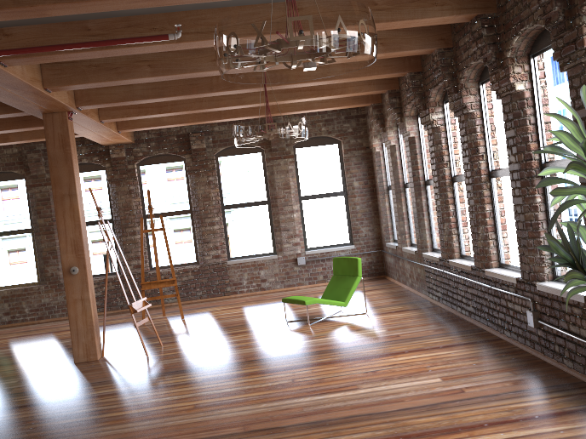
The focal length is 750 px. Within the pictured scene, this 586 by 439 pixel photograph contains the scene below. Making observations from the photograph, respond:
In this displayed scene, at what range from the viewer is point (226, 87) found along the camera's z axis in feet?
31.0

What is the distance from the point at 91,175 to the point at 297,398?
9.09 metres

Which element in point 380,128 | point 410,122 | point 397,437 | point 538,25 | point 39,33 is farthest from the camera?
point 380,128

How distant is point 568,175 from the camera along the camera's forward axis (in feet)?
19.9

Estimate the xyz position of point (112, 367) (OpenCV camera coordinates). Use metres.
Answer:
(-2.08, 1.71, 8.81)

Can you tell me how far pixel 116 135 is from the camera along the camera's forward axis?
12548 mm

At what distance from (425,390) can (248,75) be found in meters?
3.27

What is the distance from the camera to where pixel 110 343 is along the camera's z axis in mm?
10636

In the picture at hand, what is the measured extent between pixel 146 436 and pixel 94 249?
8902 mm

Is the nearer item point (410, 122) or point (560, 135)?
point (560, 135)

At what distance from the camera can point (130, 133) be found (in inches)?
541

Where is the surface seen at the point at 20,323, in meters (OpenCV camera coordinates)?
(-5.00, 1.91, 14.08)

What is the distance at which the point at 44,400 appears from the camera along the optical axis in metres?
7.57

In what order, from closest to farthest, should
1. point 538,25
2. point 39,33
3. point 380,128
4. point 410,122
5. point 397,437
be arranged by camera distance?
1. point 397,437
2. point 538,25
3. point 39,33
4. point 410,122
5. point 380,128

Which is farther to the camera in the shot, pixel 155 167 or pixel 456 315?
pixel 155 167

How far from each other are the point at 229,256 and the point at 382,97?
14.3ft

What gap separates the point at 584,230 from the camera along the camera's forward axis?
13.2 ft

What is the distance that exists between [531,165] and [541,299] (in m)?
1.18

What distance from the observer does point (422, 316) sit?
31.6 feet

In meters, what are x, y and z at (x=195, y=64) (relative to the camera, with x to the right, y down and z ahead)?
(-1.02, -1.63, 7.96)

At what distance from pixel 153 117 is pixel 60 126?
3.07 m

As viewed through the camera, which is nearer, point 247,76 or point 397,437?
point 247,76

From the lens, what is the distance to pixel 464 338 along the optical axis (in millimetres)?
7954
